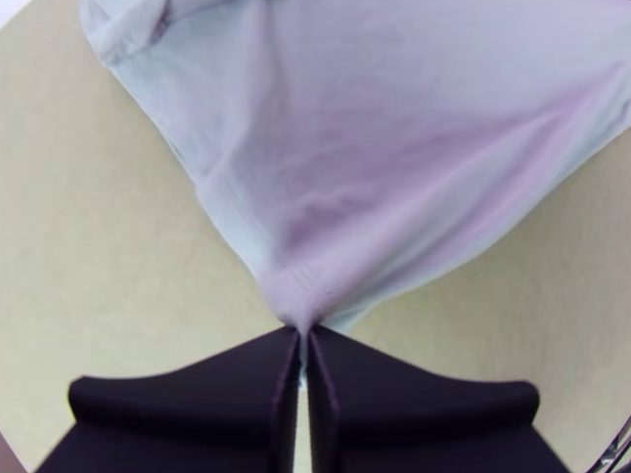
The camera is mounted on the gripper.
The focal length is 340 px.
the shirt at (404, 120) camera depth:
20.0cm
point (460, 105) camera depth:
20.3cm
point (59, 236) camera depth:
18.2cm
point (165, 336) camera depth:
18.1cm
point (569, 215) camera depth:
20.6cm
